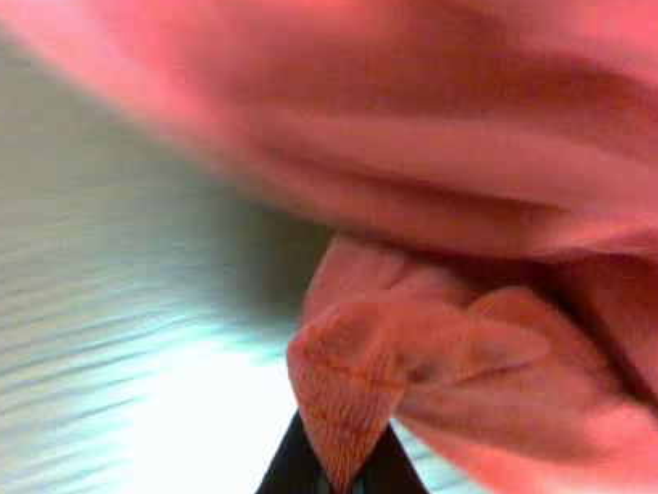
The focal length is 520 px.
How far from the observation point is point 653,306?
12.7 cm

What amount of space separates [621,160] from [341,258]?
0.231ft

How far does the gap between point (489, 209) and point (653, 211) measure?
0.038 meters

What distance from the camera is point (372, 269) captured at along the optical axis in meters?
0.126

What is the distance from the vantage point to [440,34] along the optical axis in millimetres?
120

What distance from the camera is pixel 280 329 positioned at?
0.132 metres

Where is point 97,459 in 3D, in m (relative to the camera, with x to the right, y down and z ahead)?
(-0.060, 0.055, 0.136)

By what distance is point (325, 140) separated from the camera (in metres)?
0.123

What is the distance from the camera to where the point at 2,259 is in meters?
0.130

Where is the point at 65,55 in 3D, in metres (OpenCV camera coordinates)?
(-0.063, -0.046, 0.124)

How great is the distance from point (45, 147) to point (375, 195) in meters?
0.081

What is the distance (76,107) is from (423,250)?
0.091 m

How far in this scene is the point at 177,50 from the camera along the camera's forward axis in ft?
0.394

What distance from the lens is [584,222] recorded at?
12.0cm

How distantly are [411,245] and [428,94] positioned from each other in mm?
36

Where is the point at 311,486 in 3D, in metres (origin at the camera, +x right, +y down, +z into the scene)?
(-0.002, 0.029, 0.062)

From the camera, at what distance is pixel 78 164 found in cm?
12.7

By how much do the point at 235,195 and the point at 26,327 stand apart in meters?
0.063
